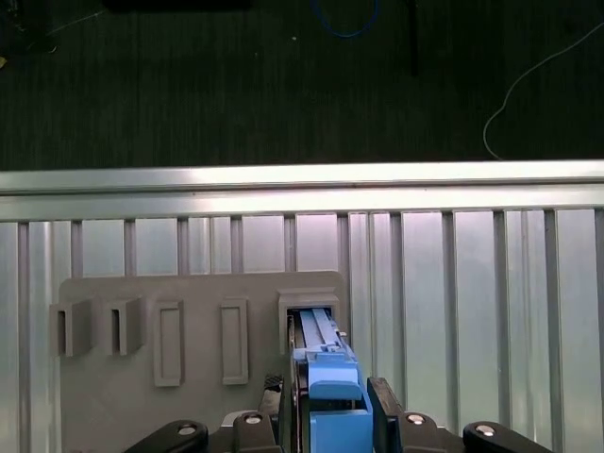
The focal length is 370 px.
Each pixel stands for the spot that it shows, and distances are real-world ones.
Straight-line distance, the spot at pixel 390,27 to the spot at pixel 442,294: 1.074 metres.
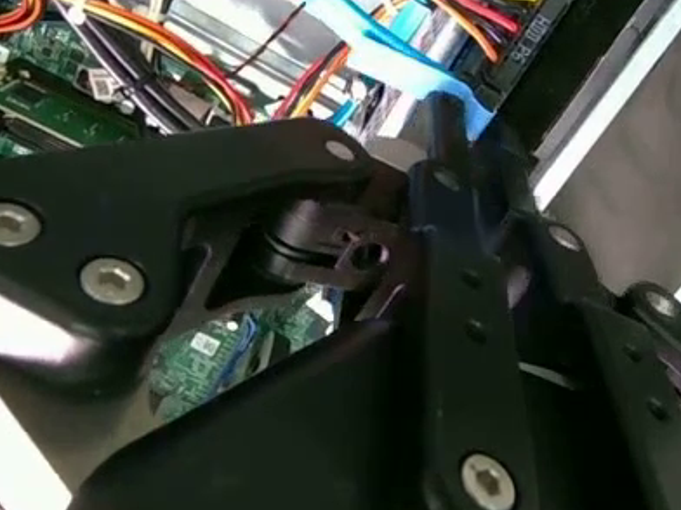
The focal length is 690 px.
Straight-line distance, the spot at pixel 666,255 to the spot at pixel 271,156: 0.153 metres.
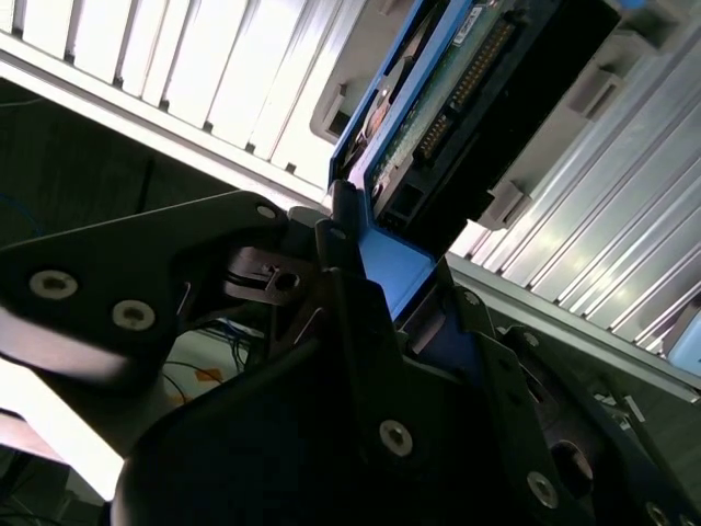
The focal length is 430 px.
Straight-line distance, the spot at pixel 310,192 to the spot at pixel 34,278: 0.351 metres.
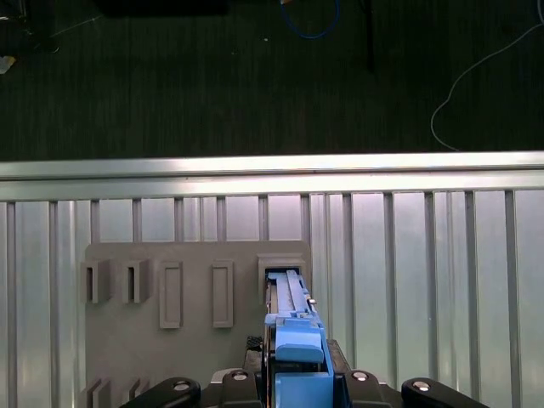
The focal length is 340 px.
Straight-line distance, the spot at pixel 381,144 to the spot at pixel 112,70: 0.937 metres.
